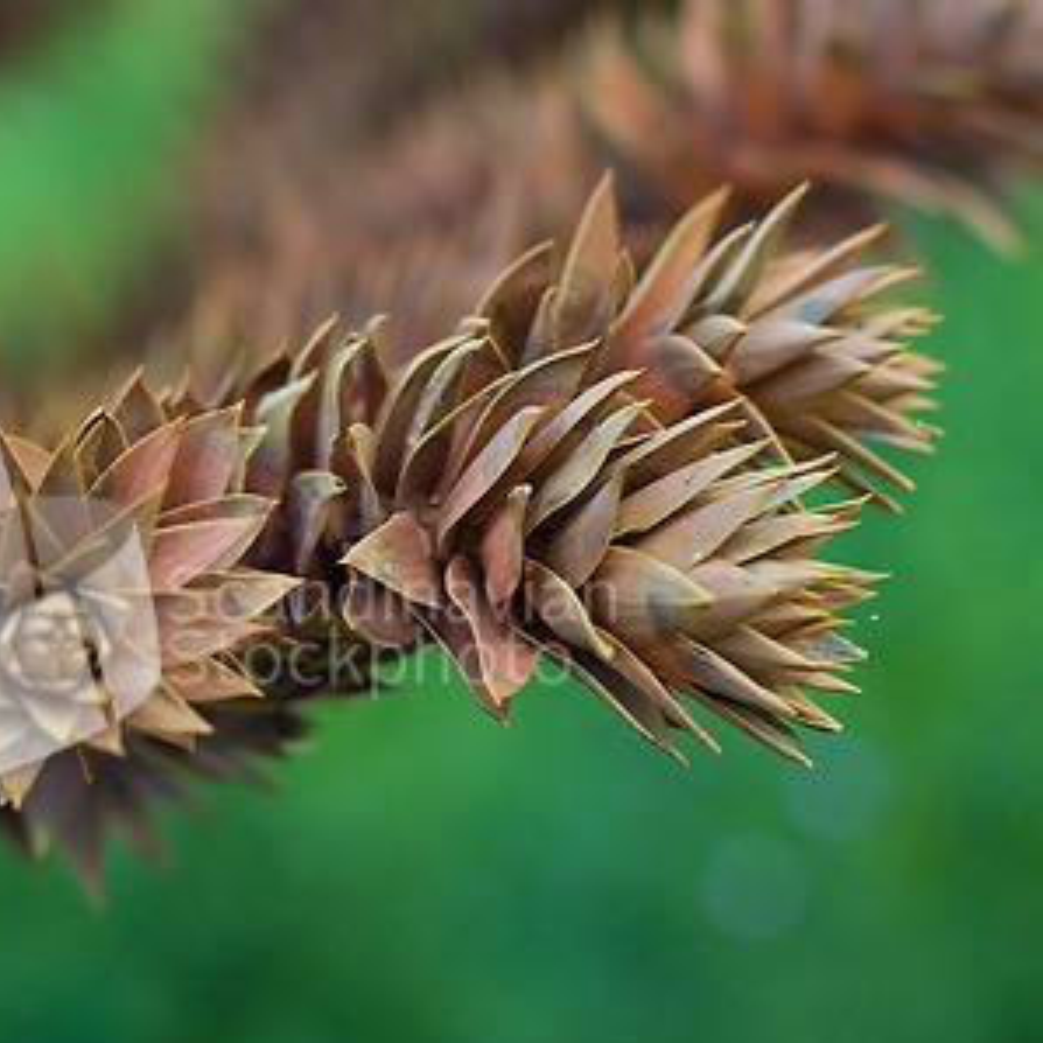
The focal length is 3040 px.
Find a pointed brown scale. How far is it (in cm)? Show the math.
Position in the image: (582, 278)
Edge pixels: (551, 351), (610, 180)
Span in pixels = √((610 − 551)² + (351 − 180)²) = 181 px
True span ≈ 2.4 cm
Depth = focal length × true span / span in pixels = 3040 × 2.4 / 181 = 40.3 cm
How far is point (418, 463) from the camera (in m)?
0.384
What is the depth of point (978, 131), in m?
0.480
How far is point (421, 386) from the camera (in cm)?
38.5
